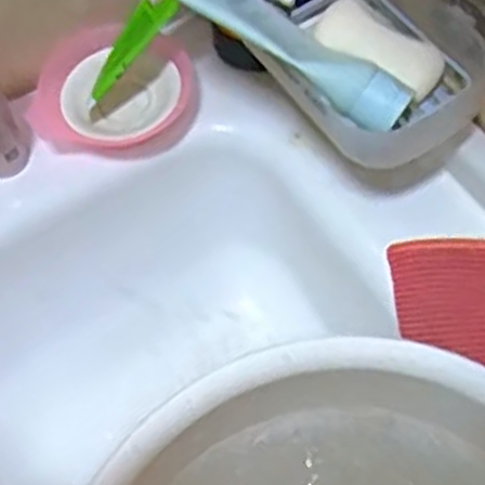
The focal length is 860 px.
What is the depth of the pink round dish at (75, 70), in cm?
65.2
